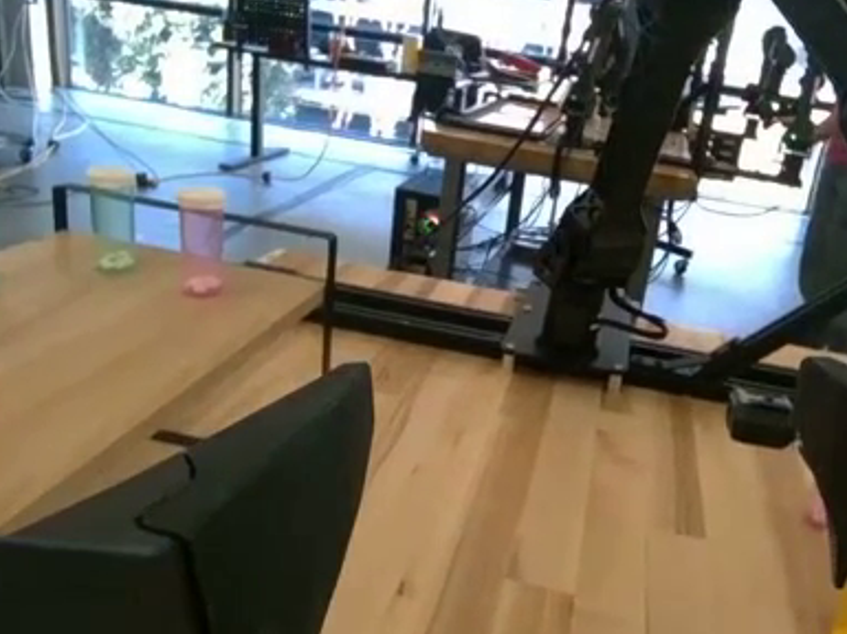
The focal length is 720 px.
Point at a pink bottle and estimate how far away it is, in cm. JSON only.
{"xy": [201, 199], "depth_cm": 41.1}
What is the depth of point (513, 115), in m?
2.38
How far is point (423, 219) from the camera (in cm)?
277.3
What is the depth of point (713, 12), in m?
0.55
